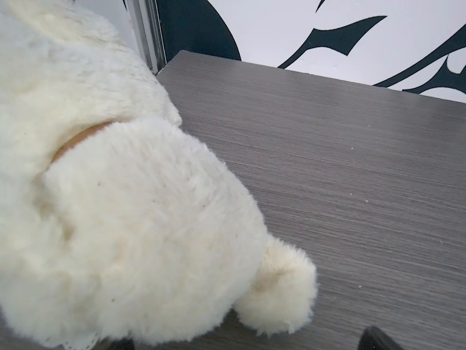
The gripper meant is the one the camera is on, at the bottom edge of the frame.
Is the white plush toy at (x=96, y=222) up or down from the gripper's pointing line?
Move the gripper up.

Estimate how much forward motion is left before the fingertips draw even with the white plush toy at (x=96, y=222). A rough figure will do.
Approximately 0.01 metres.

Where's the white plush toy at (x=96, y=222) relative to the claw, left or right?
Going by the photo, left.

